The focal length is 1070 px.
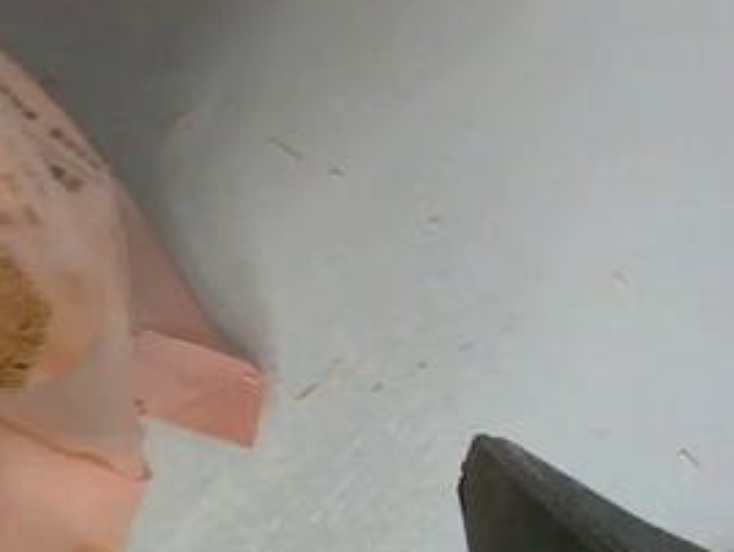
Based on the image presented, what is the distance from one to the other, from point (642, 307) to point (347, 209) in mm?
100

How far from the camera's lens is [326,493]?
0.349 meters

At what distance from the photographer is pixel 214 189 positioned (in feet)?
1.086

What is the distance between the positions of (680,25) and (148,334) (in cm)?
18.7

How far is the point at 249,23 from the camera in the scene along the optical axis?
1.070 ft

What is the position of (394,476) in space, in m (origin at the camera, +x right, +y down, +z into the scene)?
(0.008, 0.066, 0.351)

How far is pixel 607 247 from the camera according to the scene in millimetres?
351

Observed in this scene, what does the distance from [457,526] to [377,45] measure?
6.17 inches

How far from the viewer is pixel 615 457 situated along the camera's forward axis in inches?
14.22

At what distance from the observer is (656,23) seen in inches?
13.56

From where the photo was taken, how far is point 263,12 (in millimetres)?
327

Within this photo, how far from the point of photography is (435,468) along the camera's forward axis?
1.158 ft

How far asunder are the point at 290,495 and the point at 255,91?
130 millimetres

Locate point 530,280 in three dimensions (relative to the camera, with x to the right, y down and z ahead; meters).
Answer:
(0.050, 0.002, 0.349)

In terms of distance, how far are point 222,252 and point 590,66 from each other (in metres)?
0.126

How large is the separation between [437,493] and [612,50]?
0.488 feet

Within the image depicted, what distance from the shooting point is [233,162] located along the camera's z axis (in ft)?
1.086

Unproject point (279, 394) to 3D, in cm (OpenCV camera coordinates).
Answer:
(-2.9, 3.8, 34.3)
